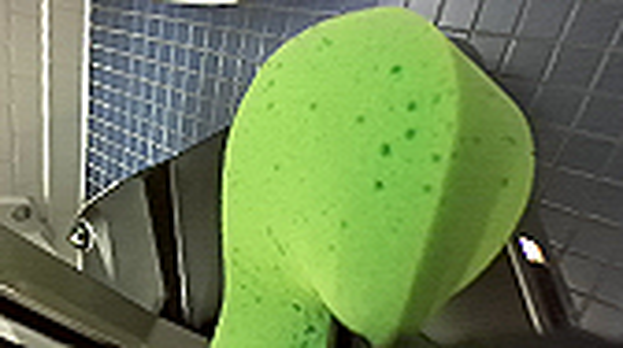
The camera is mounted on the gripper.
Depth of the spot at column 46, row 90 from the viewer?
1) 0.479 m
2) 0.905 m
2)

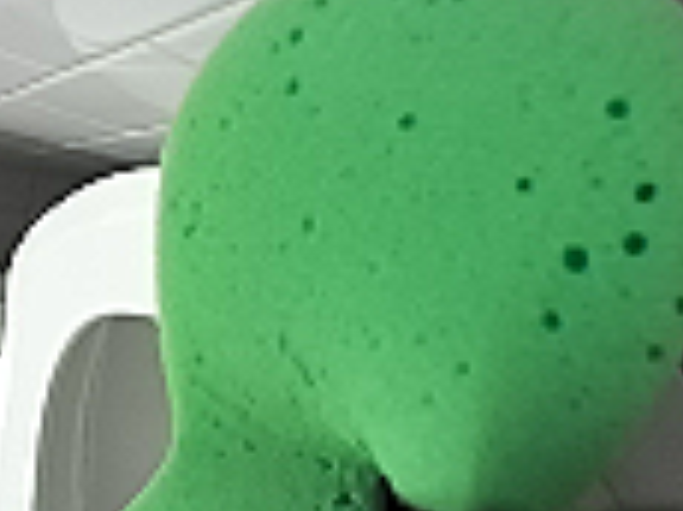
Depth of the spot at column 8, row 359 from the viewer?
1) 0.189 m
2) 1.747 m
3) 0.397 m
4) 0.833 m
3)

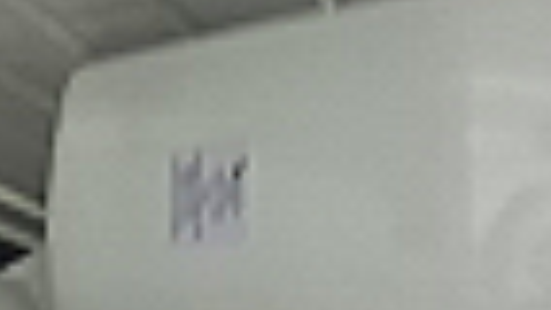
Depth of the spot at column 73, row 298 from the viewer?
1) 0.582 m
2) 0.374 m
2)

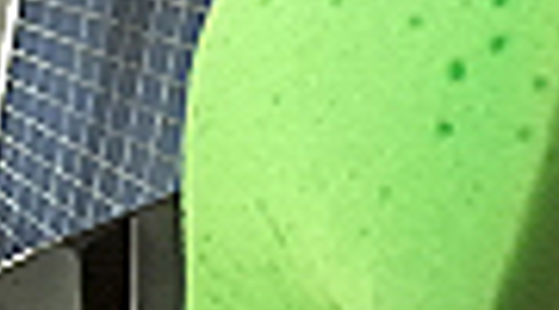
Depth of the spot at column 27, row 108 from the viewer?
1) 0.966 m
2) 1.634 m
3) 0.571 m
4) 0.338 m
1)

